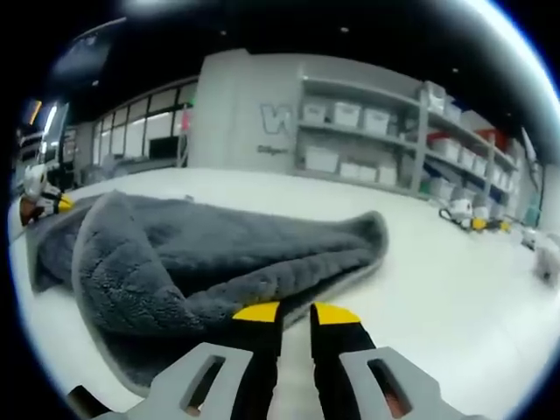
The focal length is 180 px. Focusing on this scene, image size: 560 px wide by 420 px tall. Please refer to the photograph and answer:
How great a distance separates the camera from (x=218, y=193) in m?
0.447

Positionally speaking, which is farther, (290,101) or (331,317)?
(290,101)

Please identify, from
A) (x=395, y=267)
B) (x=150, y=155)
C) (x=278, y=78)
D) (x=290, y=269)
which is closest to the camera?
(x=290, y=269)

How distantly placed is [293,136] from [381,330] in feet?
6.587

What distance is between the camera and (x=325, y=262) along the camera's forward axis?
0.496 feet

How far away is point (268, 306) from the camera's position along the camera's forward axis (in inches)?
4.06

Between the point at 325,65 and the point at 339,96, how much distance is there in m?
0.640

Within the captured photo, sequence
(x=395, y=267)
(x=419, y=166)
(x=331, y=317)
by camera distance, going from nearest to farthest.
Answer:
(x=331, y=317)
(x=395, y=267)
(x=419, y=166)

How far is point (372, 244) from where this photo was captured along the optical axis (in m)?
0.206

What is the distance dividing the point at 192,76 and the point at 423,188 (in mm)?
4704

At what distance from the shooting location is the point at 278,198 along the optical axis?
0.468 meters

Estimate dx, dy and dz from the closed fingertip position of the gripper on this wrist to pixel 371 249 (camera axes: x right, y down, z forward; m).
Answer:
(0.079, -0.019, 0.069)

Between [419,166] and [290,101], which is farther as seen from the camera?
[290,101]

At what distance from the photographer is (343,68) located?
2.053 m

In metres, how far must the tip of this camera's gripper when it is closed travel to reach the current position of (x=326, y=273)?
0.027

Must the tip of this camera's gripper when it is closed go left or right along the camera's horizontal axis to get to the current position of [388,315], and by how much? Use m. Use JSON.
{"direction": "right", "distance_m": 0.076}

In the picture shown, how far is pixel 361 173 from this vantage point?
7.108ft

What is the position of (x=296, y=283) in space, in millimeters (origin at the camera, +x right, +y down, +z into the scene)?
(3, 45, 124)

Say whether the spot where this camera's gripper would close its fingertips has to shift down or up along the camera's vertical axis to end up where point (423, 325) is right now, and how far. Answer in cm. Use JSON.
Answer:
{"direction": "down", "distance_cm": 4.4}

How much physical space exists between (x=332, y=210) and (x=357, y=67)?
114.67 inches

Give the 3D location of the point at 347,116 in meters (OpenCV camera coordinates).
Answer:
(0.596, -1.079, 1.716)

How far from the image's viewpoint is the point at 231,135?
2486 mm

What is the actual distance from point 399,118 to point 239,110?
2383mm

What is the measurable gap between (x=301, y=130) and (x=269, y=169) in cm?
72.3

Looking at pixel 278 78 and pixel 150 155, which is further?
pixel 150 155

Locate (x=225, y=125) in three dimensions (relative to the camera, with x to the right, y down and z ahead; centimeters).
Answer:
(-99.6, -138.6, 242.3)

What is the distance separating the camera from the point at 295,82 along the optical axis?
2.220 metres
